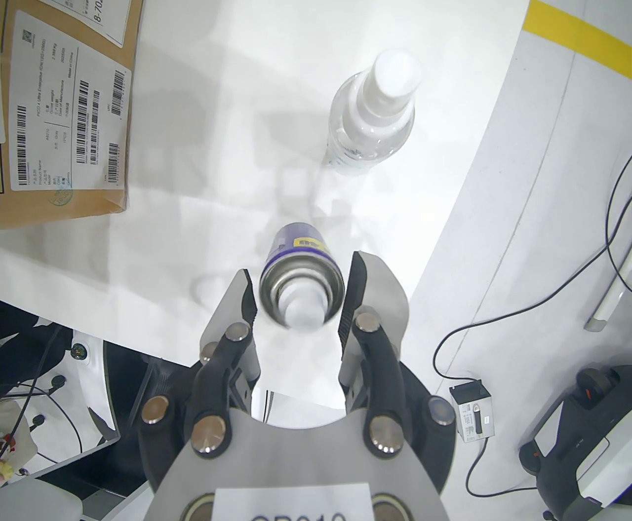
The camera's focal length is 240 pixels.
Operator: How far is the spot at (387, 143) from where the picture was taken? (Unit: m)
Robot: 0.096 metres.
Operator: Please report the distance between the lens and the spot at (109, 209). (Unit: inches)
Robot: 8.1 inches.
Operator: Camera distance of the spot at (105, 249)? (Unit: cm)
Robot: 24.4 centimetres.
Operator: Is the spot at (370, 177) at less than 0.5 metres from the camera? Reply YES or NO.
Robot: YES.
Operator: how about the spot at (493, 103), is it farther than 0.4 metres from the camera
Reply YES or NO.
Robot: NO.
